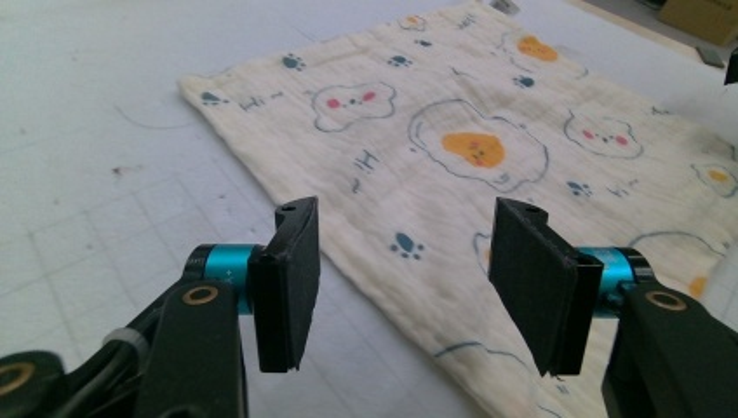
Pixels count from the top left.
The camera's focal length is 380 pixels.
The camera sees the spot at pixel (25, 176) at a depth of 171 mm.
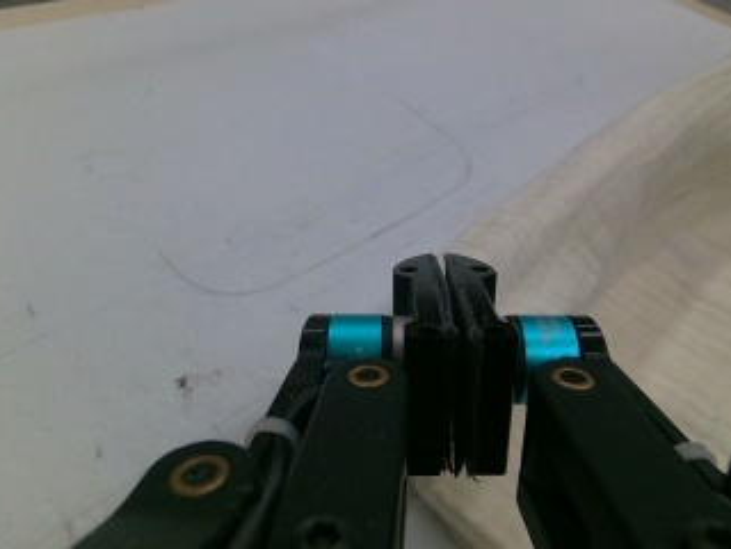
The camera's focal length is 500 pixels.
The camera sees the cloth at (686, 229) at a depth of 219 mm.
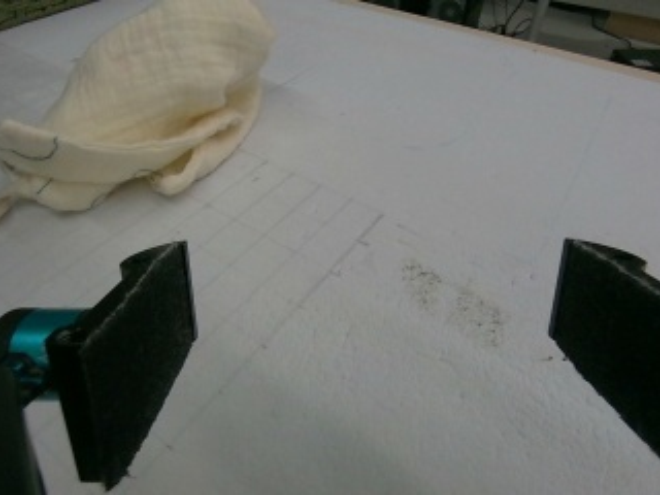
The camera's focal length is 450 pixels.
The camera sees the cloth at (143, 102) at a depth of 228 mm.
